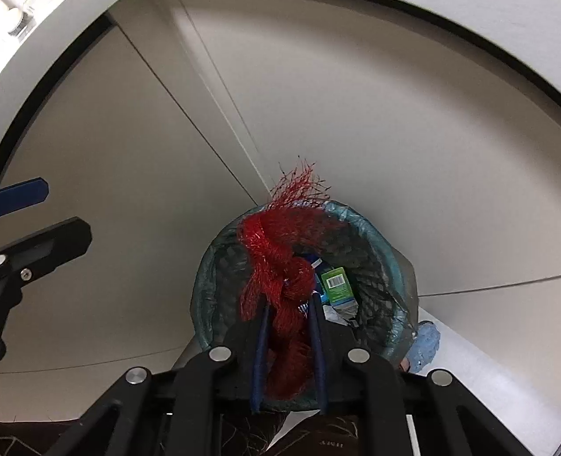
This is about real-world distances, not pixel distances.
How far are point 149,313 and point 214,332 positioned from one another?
22.8 cm

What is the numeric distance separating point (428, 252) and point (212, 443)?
331 mm

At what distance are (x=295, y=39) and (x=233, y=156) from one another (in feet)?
1.03

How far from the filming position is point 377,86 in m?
0.14

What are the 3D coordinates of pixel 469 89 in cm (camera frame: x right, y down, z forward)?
(9.1, -6.9, 9.7)

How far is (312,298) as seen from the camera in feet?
0.36

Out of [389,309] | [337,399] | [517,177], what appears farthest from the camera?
[389,309]

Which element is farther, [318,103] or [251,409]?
[318,103]

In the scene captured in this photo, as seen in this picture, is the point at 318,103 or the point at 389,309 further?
the point at 389,309

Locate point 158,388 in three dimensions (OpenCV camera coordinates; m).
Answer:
(-0.036, 0.046, 0.063)

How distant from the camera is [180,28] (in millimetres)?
204

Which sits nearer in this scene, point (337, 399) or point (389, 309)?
point (337, 399)

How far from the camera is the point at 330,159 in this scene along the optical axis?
28.1 cm

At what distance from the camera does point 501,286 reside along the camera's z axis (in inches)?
9.05

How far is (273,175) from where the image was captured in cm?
49.6

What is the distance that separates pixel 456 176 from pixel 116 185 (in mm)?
339

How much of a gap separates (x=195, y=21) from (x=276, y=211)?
20.5 cm

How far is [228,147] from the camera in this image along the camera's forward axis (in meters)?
0.42

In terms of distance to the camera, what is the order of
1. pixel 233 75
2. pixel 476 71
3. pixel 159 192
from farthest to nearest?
pixel 159 192, pixel 233 75, pixel 476 71

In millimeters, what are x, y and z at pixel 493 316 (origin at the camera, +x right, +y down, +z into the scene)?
(329, 135, 310)

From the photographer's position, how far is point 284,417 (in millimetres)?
601

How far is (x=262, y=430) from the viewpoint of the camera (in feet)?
1.51

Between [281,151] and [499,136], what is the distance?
281mm
